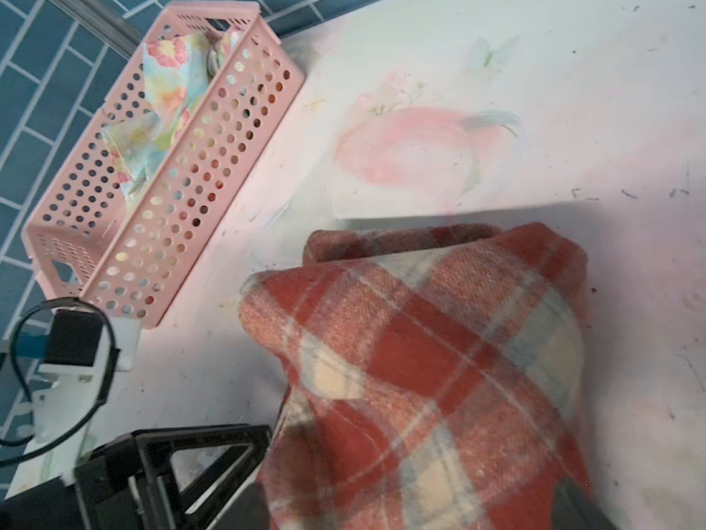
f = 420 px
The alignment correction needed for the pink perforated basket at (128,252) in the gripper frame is 10.1 inches left and 3.5 inches down.
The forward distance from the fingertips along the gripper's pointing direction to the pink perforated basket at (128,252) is 11.9 inches.
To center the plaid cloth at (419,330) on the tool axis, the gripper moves 0.4 inches right and 1.2 inches down.
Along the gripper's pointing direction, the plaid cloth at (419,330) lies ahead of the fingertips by 4.1 inches.
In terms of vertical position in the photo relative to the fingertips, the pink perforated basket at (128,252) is further up.
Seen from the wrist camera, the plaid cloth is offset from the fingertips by 0.4 inches right.
